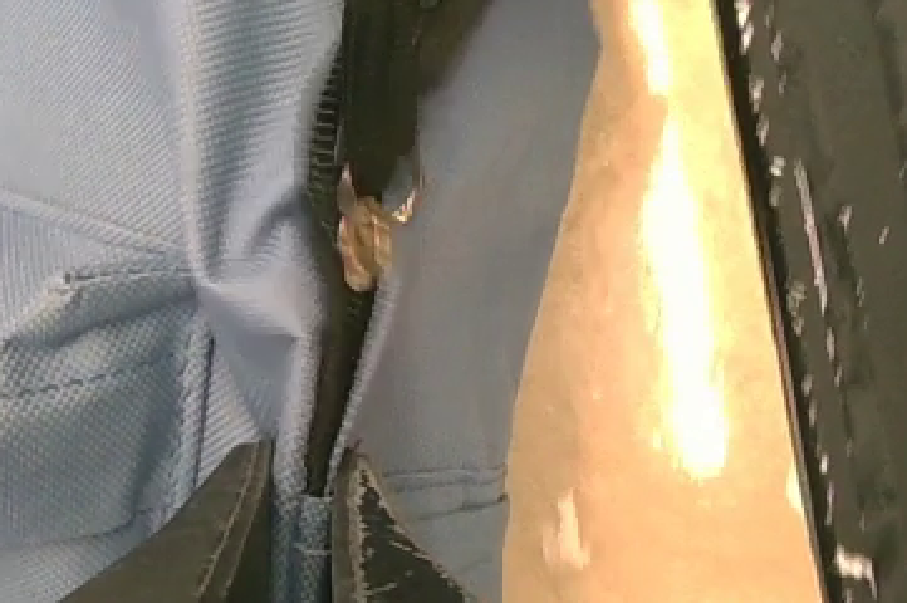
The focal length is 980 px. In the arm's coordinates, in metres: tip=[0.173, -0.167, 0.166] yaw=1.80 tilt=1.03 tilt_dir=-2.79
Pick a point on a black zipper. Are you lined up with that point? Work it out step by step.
Black zipper: at (380, 56)
Spot straight below the gripper: (303, 476)
Offset right in the image ~ 0.013 m
Offset up in the image ~ 0.064 m
Image right, in the arm's axes = (cos(yaw), sin(yaw)) = (cos(1.80), sin(1.80)) = (-0.227, 0.974)
Image up, in the arm's axes = (-sin(yaw), cos(yaw)) = (-0.974, -0.227)
Move = offset right * image right + offset up * image up = 0.013 * (-0.227, 0.974) + 0.064 * (-0.974, -0.227) = (-0.065, -0.002) m
Goal = tip + move = (0.173, -0.167) + (-0.065, -0.002) = (0.108, -0.169) m
Distance to move = sqrt((-0.065)**2 + (-0.002)**2) = 0.065 m
Lined up (within 0.02 m)? 0.065 >= 0.02, so no
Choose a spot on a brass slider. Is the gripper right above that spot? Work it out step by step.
Brass slider: at (360, 234)
Spot straight below the gripper: (303, 476)
Offset right in the image ~ 0.009 m
Offset up in the image ~ 0.037 m
Image right, in the arm's axes = (cos(yaw), sin(yaw)) = (cos(1.80), sin(1.80)) = (-0.227, 0.974)
Image up, in the arm's axes = (-sin(yaw), cos(yaw)) = (-0.974, -0.227)
Move = offset right * image right + offset up * image up = 0.009 * (-0.227, 0.974) + 0.037 * (-0.974, -0.227) = (-0.038, 0.000) m
Goal = tip + move = (0.173, -0.167) + (-0.038, 0.000) = (0.135, -0.167) m
Distance to move = sqrt((-0.038)**2 + 0.000**2) = 0.038 m
Lined up (within 0.02 m)? 0.038 >= 0.02, so no
